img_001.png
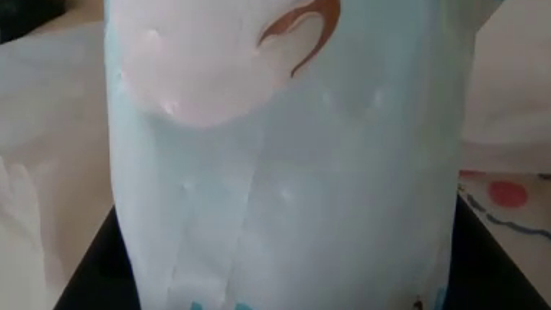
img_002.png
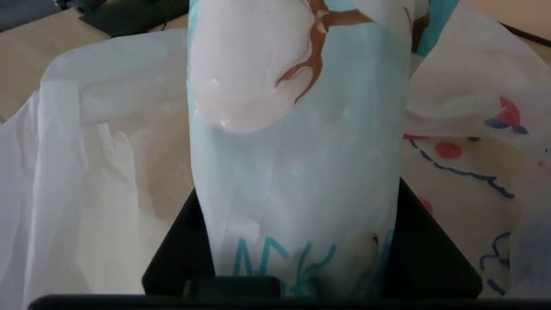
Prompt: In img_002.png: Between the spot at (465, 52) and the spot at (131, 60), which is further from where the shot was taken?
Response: My answer is the spot at (465, 52).

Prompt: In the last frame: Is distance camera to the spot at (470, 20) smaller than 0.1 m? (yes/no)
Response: No

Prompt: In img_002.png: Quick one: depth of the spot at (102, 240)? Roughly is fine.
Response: Roughly 0.17 m.

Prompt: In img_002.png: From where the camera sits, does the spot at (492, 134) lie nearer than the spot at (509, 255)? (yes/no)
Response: No

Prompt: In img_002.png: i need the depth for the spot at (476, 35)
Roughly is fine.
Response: 0.19 m or so.

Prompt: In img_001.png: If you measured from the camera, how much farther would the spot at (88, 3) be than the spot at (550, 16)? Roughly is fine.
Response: Around 0.20 m, I think.

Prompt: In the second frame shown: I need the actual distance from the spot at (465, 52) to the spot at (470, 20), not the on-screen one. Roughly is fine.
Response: The distance is about 0.02 m.

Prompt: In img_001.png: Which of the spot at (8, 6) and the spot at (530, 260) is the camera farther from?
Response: The spot at (8, 6) is further.

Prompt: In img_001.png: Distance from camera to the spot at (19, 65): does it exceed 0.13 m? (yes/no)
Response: Yes

